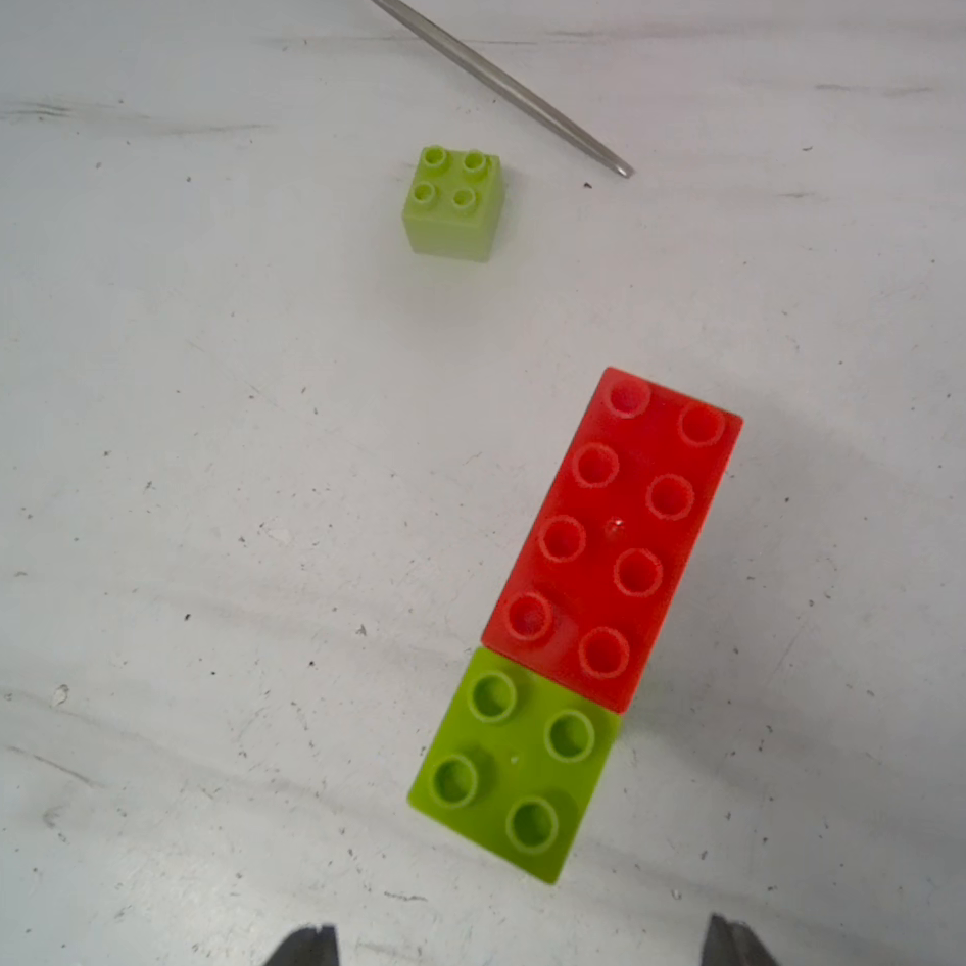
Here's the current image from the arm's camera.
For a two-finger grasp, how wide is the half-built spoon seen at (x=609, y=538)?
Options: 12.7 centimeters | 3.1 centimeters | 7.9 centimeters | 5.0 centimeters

3.1 centimeters

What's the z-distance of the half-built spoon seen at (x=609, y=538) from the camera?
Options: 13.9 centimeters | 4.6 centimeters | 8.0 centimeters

13.9 centimeters

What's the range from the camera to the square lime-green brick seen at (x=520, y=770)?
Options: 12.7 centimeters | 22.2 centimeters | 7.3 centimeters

12.7 centimeters

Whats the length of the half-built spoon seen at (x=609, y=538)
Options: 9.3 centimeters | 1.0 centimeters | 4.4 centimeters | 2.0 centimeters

9.3 centimeters

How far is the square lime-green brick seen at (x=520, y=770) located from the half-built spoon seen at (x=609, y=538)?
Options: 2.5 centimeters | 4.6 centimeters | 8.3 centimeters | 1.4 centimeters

4.6 centimeters

